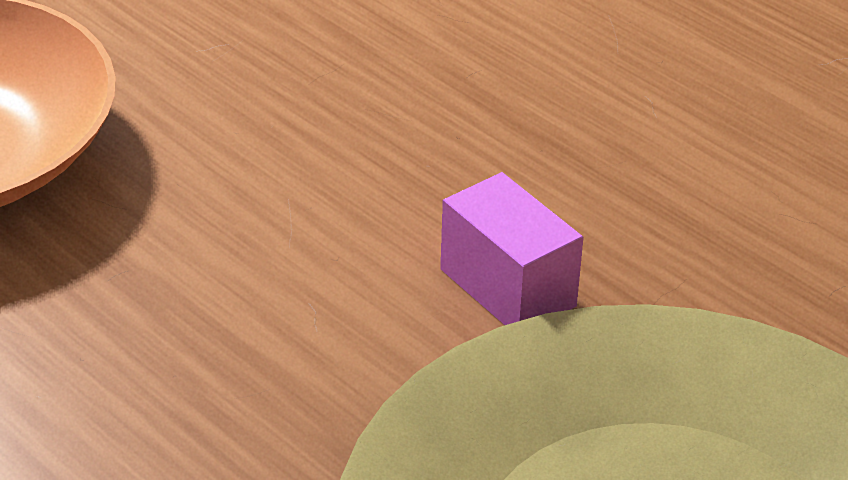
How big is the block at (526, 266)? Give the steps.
Physical size: about 6.5 cm
Endpoints: (443, 200), (576, 306)
Size in pixels = sqrt((576 - 443)^2 + (306 - 200)^2) = 170 px
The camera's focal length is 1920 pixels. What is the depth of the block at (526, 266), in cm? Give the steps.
Depth = focal length * physical size / size in pixels = 1920 * 6.5 / 170 = 73.4 cm
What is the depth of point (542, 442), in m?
0.670
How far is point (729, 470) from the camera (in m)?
0.663
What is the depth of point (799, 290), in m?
0.741
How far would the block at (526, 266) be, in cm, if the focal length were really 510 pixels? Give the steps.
Depth = focal length * physical size / size in pixels = 510 * 6.5 / 170 = 19.5 cm
